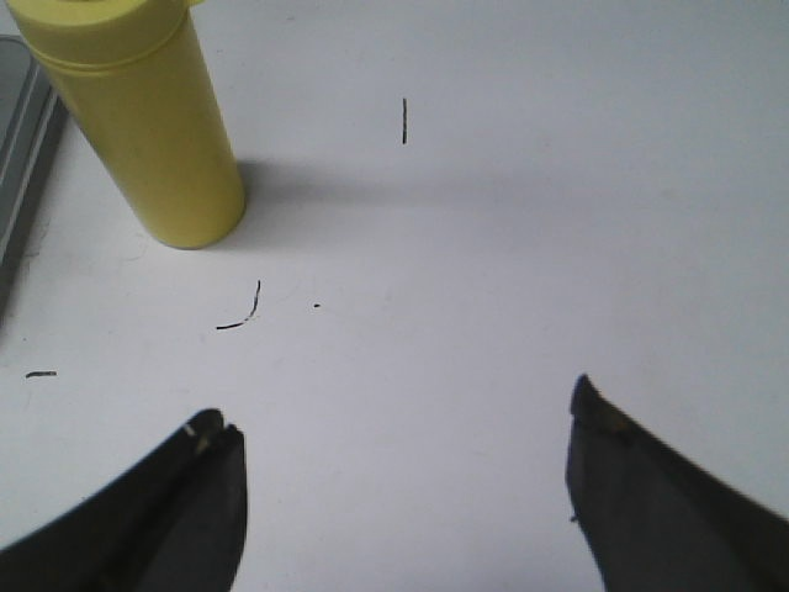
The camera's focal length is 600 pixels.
[request] up or down, end-effector frame, gripper line to the bottle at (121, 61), how far
Use mm.
[reply] up: 69
[request] What is the projected distance from the fingertips to the bottle along the approach direction, in mm? Leave out the unit.
[reply] 150
[request] Is the bottle further left than the gripper is?
[reply] yes
